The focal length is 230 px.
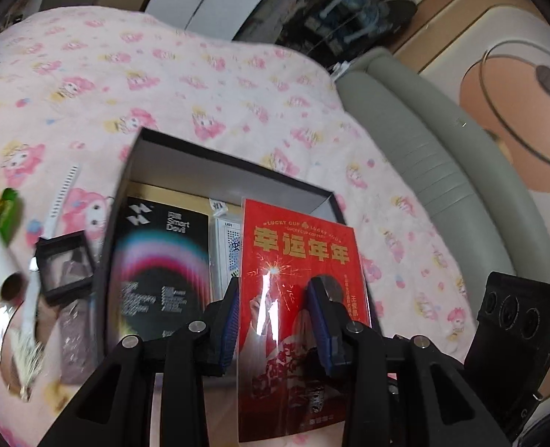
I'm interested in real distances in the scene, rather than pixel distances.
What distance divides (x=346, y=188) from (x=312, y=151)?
0.139 metres

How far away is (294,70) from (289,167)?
2.123 ft

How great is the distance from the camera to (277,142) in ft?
1.766

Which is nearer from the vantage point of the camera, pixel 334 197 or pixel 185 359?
pixel 185 359

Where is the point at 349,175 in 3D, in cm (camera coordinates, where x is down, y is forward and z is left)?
(-12.9, 57.7, -19.8)

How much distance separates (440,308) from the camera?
0.410 meters

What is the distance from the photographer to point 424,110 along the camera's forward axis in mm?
775

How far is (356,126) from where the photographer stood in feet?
2.349

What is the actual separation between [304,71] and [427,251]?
89.2 cm

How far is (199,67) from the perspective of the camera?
56.4cm

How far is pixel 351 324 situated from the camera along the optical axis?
8.4 centimetres

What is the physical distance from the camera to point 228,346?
78 mm

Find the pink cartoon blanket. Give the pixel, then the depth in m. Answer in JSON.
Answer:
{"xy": [200, 77], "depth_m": 0.539}

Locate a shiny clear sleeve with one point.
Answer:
(296, 281)

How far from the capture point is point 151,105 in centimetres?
35.2

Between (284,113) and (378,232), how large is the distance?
0.448 m

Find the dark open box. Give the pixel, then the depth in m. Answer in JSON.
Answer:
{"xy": [219, 162], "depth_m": 0.261}

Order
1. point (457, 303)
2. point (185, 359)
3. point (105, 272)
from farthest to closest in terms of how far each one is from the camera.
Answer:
point (457, 303) → point (105, 272) → point (185, 359)

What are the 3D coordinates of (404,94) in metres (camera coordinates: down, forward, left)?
(-0.643, 0.867, -0.649)

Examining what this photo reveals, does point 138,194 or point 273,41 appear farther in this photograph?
point 273,41
